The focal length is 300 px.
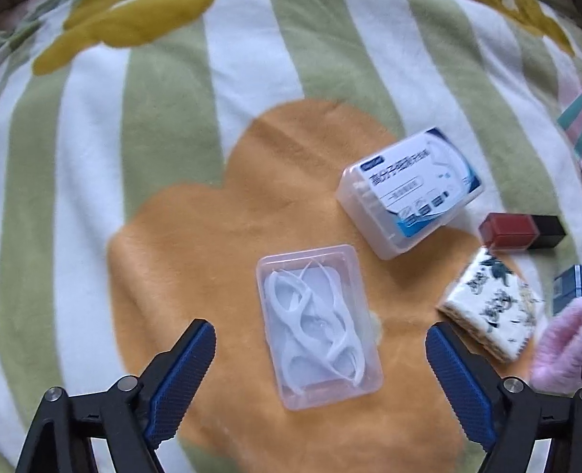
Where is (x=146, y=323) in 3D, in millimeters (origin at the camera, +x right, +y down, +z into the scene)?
(-81, 47, 144)

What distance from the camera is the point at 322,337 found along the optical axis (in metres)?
0.154

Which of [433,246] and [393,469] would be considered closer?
[393,469]

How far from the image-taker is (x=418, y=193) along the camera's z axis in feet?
0.506

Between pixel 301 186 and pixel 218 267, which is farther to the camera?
pixel 301 186

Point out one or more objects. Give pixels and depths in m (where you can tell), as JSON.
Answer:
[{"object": "green-striped flower blanket", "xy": [178, 144], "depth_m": 0.182}, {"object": "labelled clear floss box", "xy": [410, 191]}]

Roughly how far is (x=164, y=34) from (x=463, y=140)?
28.0 centimetres

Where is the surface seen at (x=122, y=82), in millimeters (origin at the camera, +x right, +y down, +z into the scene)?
(-142, -126, 189)

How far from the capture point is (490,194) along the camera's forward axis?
0.190 metres

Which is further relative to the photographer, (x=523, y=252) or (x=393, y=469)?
(x=523, y=252)

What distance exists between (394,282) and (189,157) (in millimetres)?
153

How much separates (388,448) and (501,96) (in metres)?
0.323

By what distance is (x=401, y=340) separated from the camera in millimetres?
156

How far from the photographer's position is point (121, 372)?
134 mm

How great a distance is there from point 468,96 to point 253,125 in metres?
0.195

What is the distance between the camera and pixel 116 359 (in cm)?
13.6

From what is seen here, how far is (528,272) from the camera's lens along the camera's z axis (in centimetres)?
16.6

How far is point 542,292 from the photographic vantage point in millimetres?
161
